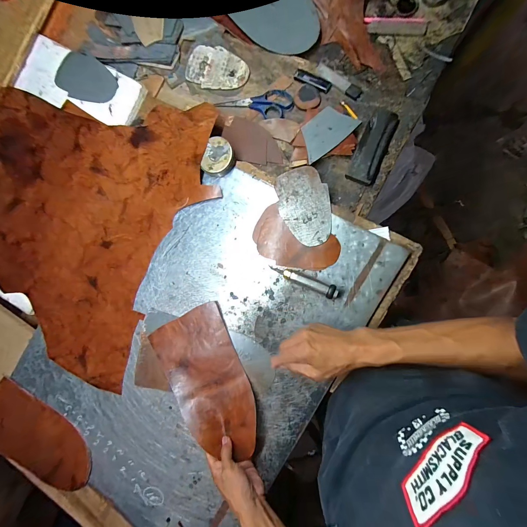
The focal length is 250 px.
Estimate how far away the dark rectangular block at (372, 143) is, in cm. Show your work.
Edge pixels: (388, 110), (358, 183)
Actual size parallel to the image plane ≈ 15.8 cm
Size in pixels = √((388 - 358)² + (183 - 110)²) = 79 px
Distance = focal length × actual size / size in pixels = 250 × 15.8 / 79 = 50.0 cm
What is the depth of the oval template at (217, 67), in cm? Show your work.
Edge pixels: (185, 70), (249, 70)
Actual size parallel to the image plane ≈ 15.0 cm
Size in pixels = 249 - 185 = 64 px
Distance = focal length × actual size / size in pixels = 250 × 15.0 / 64 = 58.6 cm
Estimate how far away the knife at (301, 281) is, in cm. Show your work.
Edge pixels: (269, 267), (341, 294)
Actual size parallel to the image plane ≈ 14.6 cm
Size in pixels = √((341 - 269)² + (294 - 267)²) = 77 px
Distance = focal length × actual size / size in pixels = 250 × 14.6 / 77 = 47.4 cm
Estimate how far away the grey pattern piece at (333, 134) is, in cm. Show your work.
Edge pixels: (308, 163), (360, 120)
Actual size parallel to the image plane ≈ 13.6 cm
Size in pixels = √((360 - 308)² + (163 - 120)²) = 67 px
Distance = focal length × actual size / size in pixels = 250 × 13.6 / 67 = 50.7 cm
